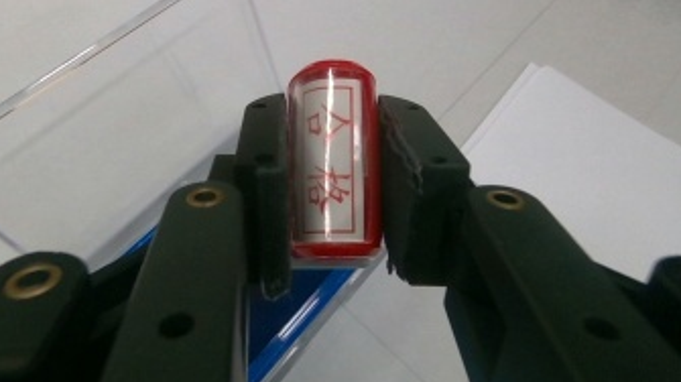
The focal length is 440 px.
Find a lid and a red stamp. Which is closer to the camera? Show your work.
Lid: pixel (104, 122), depth ≈ 24.8 cm
Red stamp: pixel (334, 167), depth ≈ 10.2 cm
Compare the depths: 10.2 < 24.8
Answer: red stamp
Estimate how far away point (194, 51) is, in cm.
27.5
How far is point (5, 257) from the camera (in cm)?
21.0
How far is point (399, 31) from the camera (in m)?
0.292
